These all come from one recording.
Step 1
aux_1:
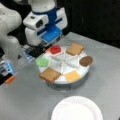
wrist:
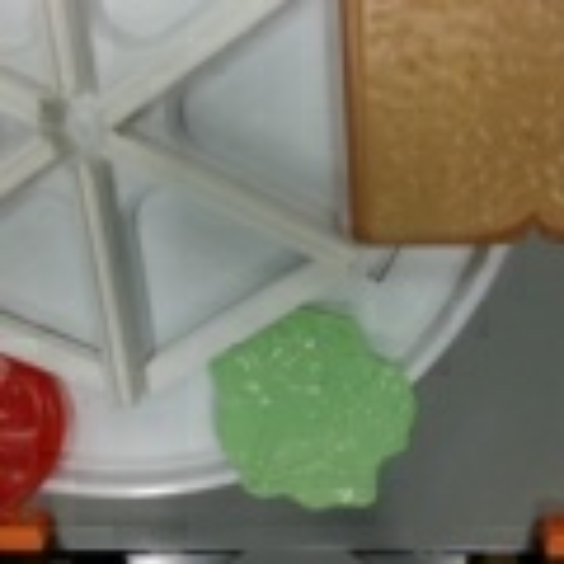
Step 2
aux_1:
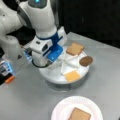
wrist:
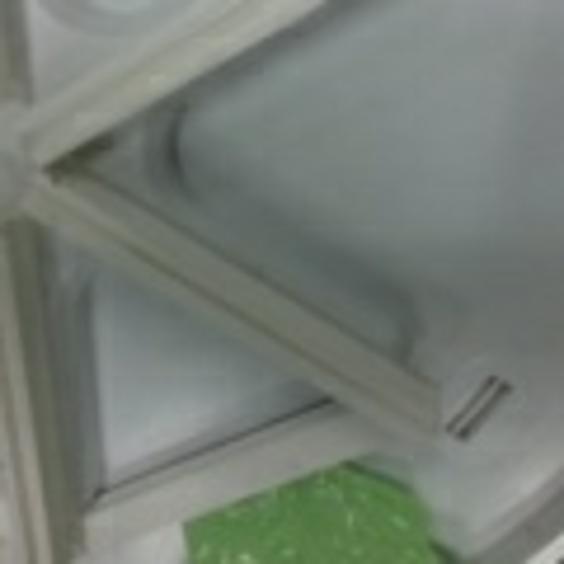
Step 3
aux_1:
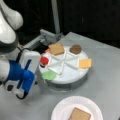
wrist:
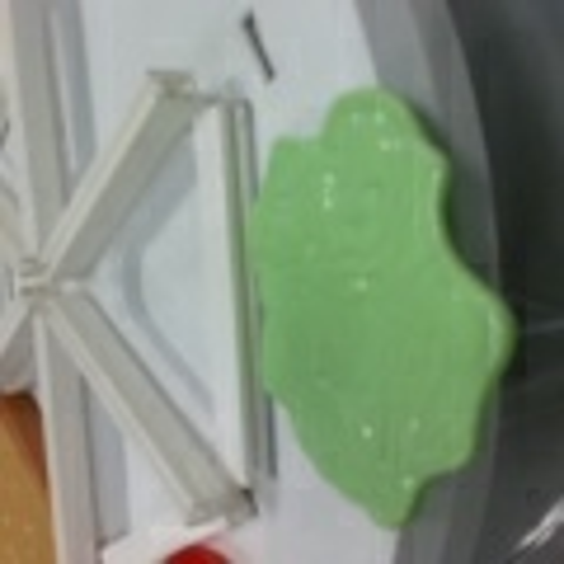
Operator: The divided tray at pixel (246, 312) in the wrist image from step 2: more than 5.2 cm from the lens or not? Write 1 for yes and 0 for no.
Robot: 1
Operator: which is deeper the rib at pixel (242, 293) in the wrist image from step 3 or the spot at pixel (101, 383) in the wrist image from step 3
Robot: I'd go with the spot at pixel (101, 383) in the wrist image from step 3.
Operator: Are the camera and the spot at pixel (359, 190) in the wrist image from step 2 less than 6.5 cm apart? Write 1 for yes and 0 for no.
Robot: 0
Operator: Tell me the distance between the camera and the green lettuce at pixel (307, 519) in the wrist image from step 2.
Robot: I'd say 15.8 cm.
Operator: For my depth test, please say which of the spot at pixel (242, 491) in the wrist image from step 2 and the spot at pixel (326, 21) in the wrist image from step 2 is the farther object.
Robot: The spot at pixel (242, 491) in the wrist image from step 2 is further.
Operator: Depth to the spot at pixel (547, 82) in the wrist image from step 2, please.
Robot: Depth: 12.0 cm.
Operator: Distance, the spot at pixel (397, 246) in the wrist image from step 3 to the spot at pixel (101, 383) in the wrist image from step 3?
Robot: It's about 10.1 cm.
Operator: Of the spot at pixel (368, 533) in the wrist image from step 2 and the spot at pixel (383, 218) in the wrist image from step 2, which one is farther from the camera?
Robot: Probably the spot at pixel (368, 533) in the wrist image from step 2.
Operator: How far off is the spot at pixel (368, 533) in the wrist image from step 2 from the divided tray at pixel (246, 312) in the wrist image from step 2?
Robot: My estimate is 6.3 cm.
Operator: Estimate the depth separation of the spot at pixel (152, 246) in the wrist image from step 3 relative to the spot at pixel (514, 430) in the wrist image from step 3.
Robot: 3.7 cm more distance.
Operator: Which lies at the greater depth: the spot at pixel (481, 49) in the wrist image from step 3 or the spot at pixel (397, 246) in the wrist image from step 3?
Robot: It's the spot at pixel (481, 49) in the wrist image from step 3.
